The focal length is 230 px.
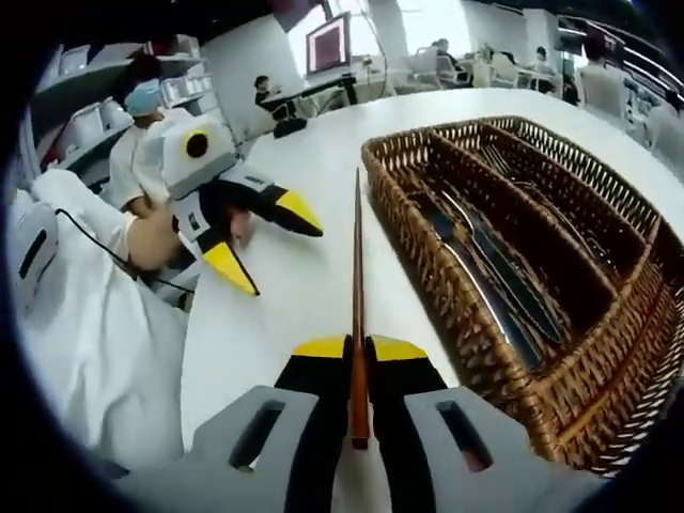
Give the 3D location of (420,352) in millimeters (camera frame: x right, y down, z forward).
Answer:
(29, 49, 88)

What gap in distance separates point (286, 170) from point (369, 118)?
0.27 meters

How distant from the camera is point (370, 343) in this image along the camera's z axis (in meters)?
0.10

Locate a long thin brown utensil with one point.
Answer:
[357,267]

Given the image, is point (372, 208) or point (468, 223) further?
point (372, 208)

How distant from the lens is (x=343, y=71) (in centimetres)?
60.6

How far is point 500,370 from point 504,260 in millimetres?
97

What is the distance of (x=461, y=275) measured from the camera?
0.10 m

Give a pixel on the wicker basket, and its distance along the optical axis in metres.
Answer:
(428,257), 0.126 metres

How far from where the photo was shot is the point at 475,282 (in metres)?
0.14

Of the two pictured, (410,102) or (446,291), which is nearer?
(446,291)

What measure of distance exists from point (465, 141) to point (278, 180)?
0.929ft

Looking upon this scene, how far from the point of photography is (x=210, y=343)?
15.3 cm

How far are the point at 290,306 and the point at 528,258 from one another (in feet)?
0.61

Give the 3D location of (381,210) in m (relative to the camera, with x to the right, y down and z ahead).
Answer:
(0.026, -0.031, 0.224)

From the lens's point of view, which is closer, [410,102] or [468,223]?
[468,223]

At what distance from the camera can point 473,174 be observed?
0.17m

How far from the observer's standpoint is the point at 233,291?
19.2 centimetres

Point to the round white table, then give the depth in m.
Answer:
[267, 321], 0.161 m

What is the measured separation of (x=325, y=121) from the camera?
1.885 ft
